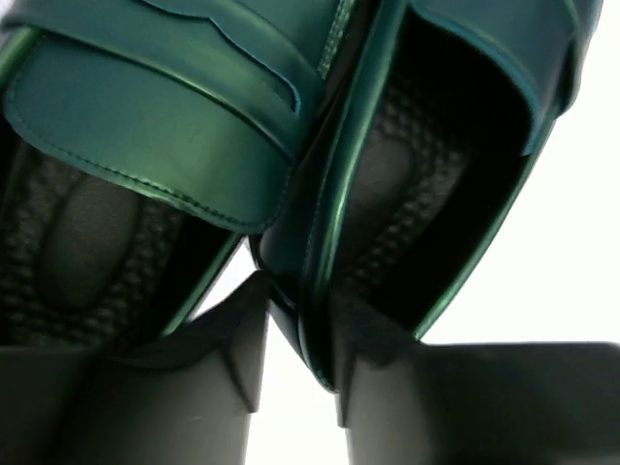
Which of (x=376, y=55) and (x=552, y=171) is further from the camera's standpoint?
(x=552, y=171)

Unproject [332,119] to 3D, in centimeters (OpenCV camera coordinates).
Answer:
(0.6, -3.8, 12.0)

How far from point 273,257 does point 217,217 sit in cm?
4.2

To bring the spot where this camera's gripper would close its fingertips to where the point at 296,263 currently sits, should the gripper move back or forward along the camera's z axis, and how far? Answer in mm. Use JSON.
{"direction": "back", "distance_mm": 21}

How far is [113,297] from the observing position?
0.17m

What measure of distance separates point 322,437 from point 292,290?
8.59 inches

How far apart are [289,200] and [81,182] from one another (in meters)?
0.09

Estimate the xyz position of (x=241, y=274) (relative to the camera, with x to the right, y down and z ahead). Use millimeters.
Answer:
(-41, 21, 218)

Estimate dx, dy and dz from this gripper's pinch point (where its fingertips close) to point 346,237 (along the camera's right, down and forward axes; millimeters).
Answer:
(22, -16, 33)

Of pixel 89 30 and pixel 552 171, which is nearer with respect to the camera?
pixel 89 30

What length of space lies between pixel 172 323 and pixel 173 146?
0.209ft

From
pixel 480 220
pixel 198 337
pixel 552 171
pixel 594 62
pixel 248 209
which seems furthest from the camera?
pixel 552 171

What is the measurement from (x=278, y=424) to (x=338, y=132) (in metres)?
0.24

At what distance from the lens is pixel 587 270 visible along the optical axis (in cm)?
28.2

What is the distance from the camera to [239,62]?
0.10 metres

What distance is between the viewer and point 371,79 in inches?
4.34

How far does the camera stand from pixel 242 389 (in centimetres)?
9.6

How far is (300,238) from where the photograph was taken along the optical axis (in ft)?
0.42

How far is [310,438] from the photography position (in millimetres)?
294

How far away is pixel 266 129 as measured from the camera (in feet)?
0.36

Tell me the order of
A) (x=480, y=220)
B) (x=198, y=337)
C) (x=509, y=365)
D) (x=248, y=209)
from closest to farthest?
(x=509, y=365) < (x=198, y=337) < (x=248, y=209) < (x=480, y=220)

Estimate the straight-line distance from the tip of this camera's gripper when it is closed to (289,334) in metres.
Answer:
0.02

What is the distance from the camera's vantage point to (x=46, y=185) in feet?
0.47

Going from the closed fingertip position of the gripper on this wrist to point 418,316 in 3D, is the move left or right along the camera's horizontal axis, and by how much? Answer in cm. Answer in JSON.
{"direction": "right", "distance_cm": 4.6}

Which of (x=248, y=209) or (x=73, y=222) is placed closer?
(x=248, y=209)

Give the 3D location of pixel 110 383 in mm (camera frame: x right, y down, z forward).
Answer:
(-22, 16, 41)

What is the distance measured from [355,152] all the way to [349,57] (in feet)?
0.11
